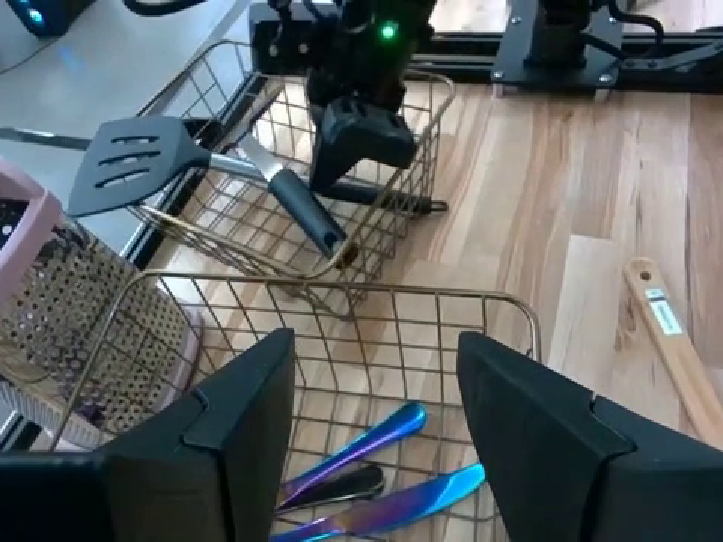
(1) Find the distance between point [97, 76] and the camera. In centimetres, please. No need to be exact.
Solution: 252 cm
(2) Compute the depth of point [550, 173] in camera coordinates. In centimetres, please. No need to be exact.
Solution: 51 cm
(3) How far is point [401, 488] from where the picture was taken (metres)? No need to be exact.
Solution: 0.36 m
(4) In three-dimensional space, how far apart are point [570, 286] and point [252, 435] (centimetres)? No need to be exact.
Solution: 41 cm
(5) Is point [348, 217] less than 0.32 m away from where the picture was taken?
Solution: no
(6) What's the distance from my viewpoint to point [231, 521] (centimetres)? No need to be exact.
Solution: 6 cm
